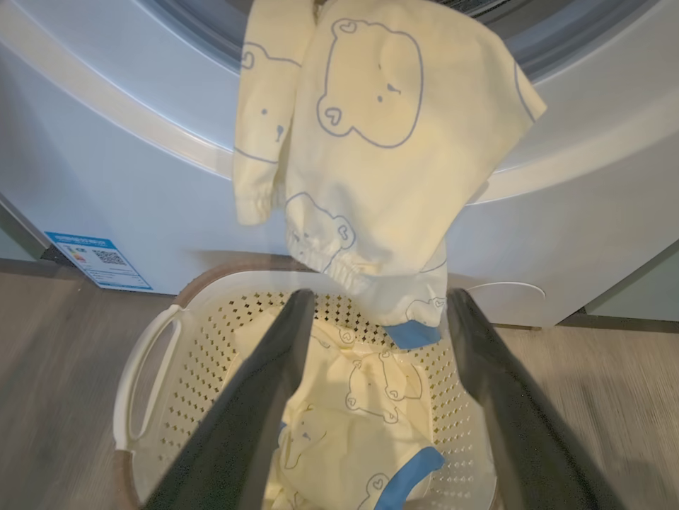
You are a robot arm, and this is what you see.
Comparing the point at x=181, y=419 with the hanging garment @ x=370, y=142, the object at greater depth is the point at x=181, y=419.
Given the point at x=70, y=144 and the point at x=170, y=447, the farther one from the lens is the point at x=170, y=447.
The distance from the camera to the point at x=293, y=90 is nineteen centimetres.
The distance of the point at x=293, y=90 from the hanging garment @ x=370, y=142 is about five centimetres.
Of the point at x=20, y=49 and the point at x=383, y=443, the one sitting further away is the point at x=383, y=443.
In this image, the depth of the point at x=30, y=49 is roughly twenty-one centimetres.
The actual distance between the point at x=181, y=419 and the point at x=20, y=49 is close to thirty centimetres.
